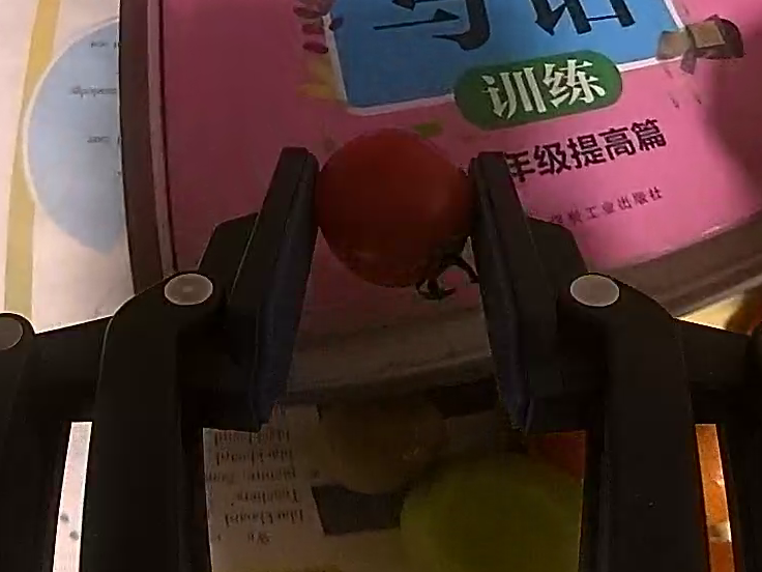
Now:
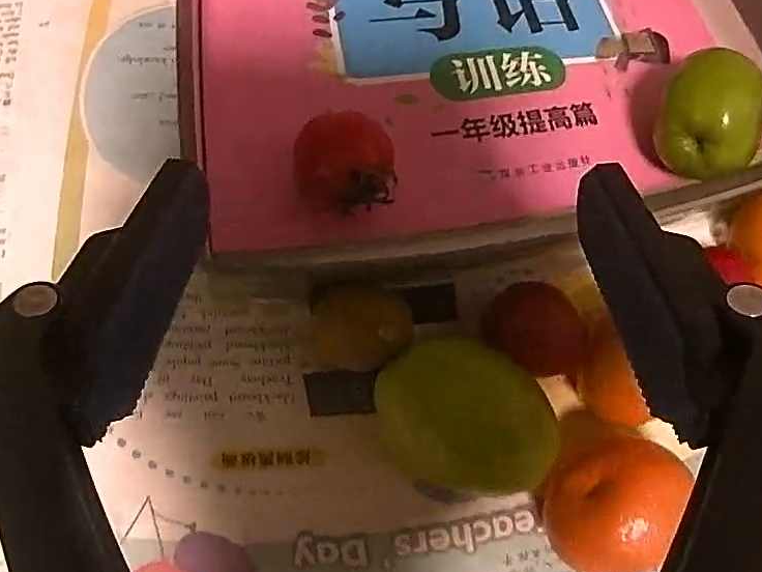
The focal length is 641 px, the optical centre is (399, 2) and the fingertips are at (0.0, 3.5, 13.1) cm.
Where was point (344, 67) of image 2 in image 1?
[345, 92]
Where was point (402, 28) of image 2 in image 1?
[416, 36]
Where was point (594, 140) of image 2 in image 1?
[665, 167]
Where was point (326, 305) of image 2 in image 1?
[336, 418]
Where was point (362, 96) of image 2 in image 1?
[372, 129]
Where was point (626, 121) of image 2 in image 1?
[702, 138]
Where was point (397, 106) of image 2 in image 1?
[417, 140]
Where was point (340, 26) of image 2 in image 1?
[337, 37]
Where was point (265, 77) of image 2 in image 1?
[241, 107]
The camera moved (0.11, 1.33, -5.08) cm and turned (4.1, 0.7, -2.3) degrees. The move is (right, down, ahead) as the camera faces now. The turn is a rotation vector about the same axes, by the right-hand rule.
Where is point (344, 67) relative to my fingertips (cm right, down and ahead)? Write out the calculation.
In image 1: (345, 92)
Lens distortion: small
With the camera's turn undone = (345, 92) rotated by (-4.1, -0.7, 2.3) degrees = (332, 137)
Shift in y = 137 - 67 = 70 px
Pixels from centre = 137 - 2 = 135 px
Depth = (focal length * move down - pixels from centre * move ahead) / shift = (641 * 1.33 - 135 * (-5.08)) / 70 = (852.53 - (-685.8)) / 70 = 1538.33 / 70 = 22.0 cm
Right of the camera = (x - centre x) * depth / focal length = (344 - 399) * 22.0 / 641 = -1.9 cm
Down from the camera = (y - centre y) * depth / focal length = (67 - 2) * 22.0 / 641 = 2.2 cm
From the fingertips = (right, down, depth) - fingertips = (-1.9, 2.2, 22.0) - (0.0, 3.5, 13.1) = (-1.9, -1.3, 8.9) cm
Between the fingers? no
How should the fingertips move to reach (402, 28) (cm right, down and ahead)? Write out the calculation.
In image 1: (416, 36)
Lens distortion: small
With the camera's turn undone = (416, 36) rotated by (-4.1, -0.7, 2.3) degrees = (406, 83)
Shift in y = 83 - 28 = 55 px
Pixels from centre = 83 - 2 = 81 px
Depth = (focal length * move down - pixels from centre * move ahead) / shift = (641 * 1.33 - 81 * (-5.08)) / 55 = (852.53 - (-411.48)) / 55 = 1264.01 / 55 = 23.0 cm
Right of the camera = (x - centre x) * depth / focal length = (402 - 399) * 23.0 / 641 = 0.1 cm
Down from the camera = (y - centre y) * depth / focal length = (28 - 2) * 23.0 / 641 = 0.9 cm
From the fingertips = (right, down, depth) - fingertips = (0.1, 0.9, 23.0) - (0.0, 3.5, 13.1) = (0.1, -2.6, 9.9) cm
Between the fingers? no
